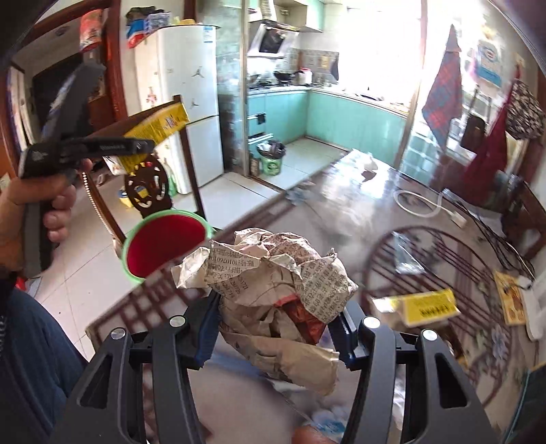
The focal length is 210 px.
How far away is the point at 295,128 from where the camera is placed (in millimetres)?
2554

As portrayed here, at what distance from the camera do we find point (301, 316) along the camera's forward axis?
8.7 cm

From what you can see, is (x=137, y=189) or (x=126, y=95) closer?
(x=137, y=189)

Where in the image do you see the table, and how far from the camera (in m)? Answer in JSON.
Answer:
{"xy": [341, 191], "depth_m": 0.484}

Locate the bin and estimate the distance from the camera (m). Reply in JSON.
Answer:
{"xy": [167, 246], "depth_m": 0.581}

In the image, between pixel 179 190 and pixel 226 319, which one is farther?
pixel 179 190

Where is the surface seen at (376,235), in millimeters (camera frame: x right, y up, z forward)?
(203, -10, 380)

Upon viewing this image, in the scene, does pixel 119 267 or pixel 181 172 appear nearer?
pixel 119 267

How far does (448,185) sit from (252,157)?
1.621 metres

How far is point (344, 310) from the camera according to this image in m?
0.085

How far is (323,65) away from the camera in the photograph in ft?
7.770

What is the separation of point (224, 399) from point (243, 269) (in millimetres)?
207

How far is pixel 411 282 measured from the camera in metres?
0.301

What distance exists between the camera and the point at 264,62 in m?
2.135

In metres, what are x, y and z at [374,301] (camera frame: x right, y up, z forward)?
(0.148, -0.104, 0.270)

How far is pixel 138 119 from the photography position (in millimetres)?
485

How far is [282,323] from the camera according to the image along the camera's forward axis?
0.287 feet

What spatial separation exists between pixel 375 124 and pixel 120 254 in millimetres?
2667

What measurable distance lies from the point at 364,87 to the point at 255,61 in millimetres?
1474
